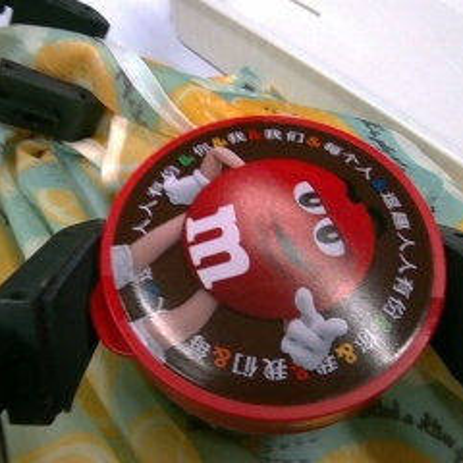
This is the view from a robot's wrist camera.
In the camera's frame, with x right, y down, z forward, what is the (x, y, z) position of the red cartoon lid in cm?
(0.9, 1.2, 7.6)
